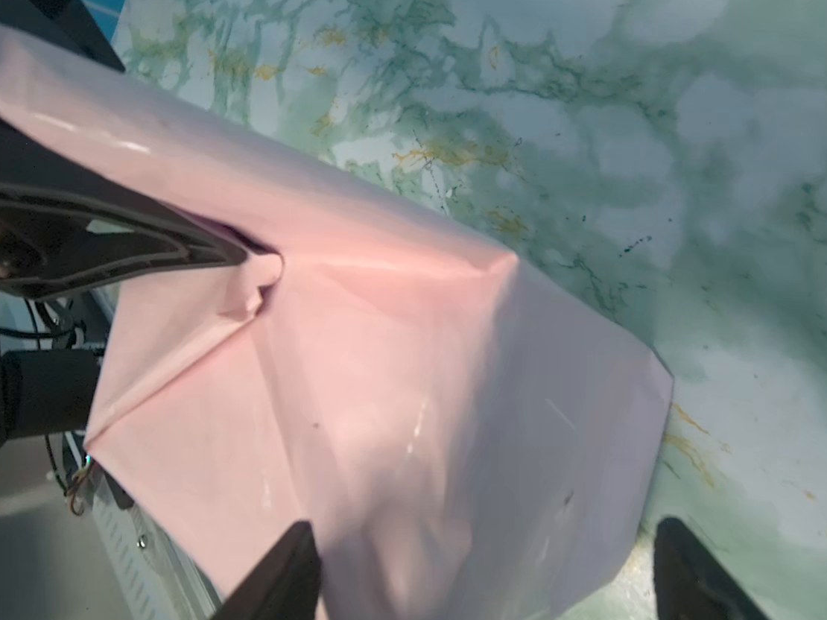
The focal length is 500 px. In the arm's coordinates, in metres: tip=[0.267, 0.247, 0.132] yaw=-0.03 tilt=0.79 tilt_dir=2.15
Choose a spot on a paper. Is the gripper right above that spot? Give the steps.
Paper: at (386, 369)
Spot straight below the gripper: (480, 545)
Error right in the picture ≈ -0.018 m
Error up in the picture ≈ 0.030 m
Picture right, in the arm's axes = (cos(yaw), sin(yaw)) = (cos(-0.03), sin(-0.03)) = (1.000, -0.030)
Picture up, in the arm's axes = (-sin(yaw), cos(yaw)) = (0.030, 1.000)
Move = error right · picture right + error up · picture up = -0.018 · (1.000, -0.030) + 0.030 · (0.030, 1.000) = (-0.017, 0.031) m
Goal = tip + move = (0.267, 0.247) + (-0.017, 0.031) = (0.250, 0.278) m
Distance to move = √((-0.017)² + 0.031²) = 0.035 m
Lined up (within 0.02 m)? 0.035 ≥ 0.02, so no
